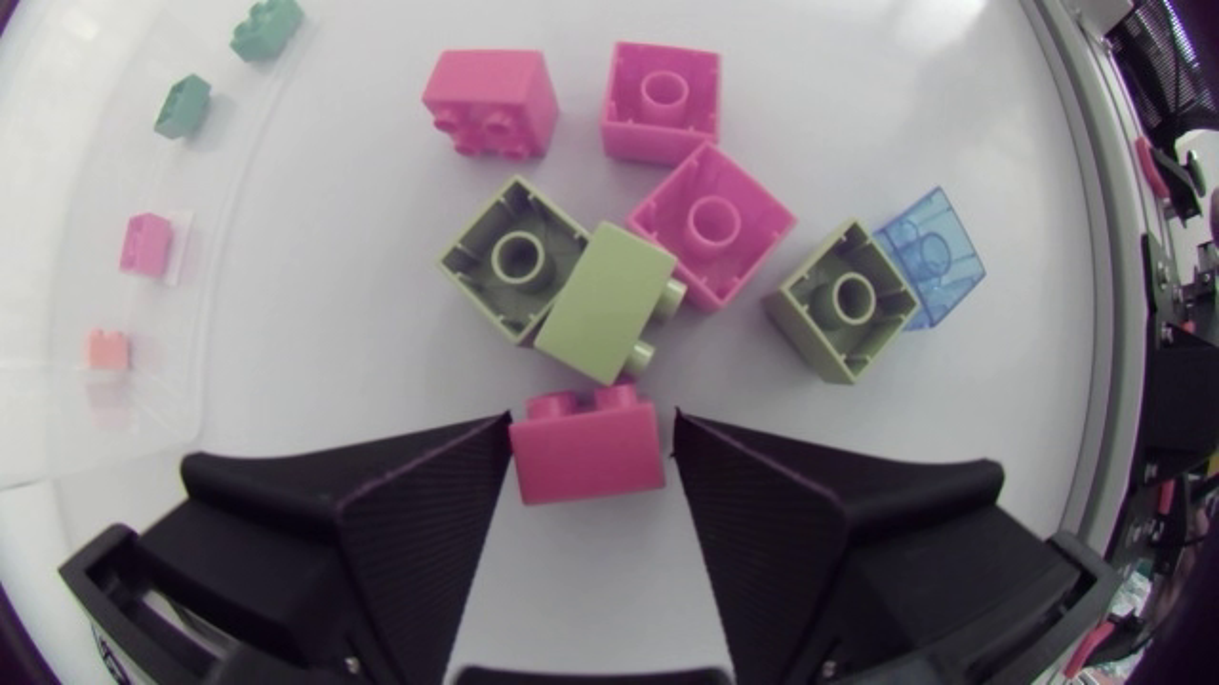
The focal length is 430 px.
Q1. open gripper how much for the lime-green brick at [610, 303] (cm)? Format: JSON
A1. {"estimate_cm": 1.9}

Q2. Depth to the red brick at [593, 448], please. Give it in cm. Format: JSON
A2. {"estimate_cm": 9.2}

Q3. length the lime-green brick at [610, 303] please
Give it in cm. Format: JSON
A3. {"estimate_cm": 3.2}

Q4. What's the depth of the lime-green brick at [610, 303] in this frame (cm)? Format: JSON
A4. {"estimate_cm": 9.2}

